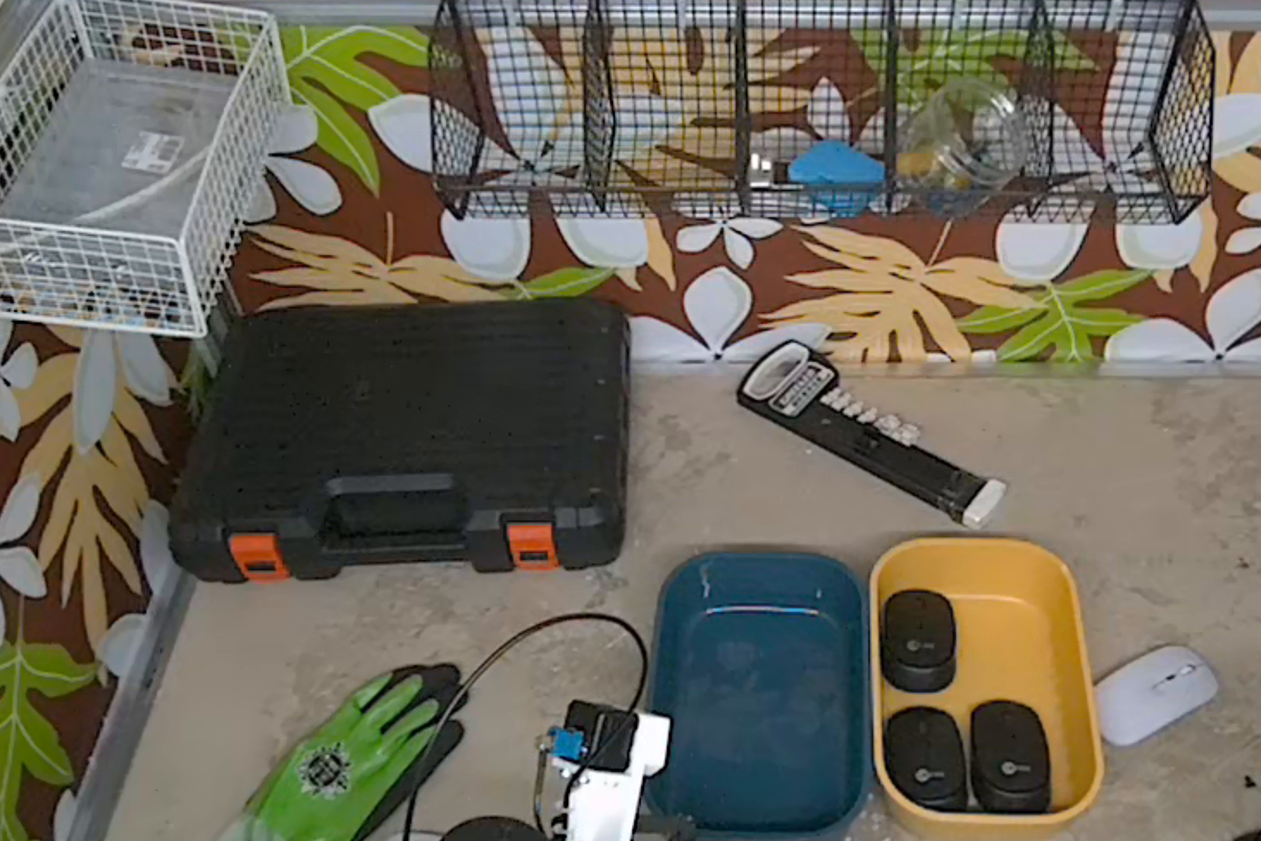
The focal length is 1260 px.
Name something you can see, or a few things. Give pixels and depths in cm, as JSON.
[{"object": "yellow plastic storage box", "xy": [984, 716], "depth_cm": 97.4}, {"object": "black mouse in yellow box", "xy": [925, 760], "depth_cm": 93.7}, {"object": "teal plastic storage box", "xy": [762, 650], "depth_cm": 103.5}, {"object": "black mouse", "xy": [919, 624], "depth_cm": 102.2}, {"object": "black mouse", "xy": [1006, 750], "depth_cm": 94.9}, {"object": "black lint roller stick", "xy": [788, 383], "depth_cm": 120.6}]
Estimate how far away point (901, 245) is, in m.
1.16
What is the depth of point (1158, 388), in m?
1.23
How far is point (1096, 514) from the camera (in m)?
1.11
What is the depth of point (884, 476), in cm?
114.3
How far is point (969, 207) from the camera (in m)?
0.92
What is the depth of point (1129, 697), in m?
0.99
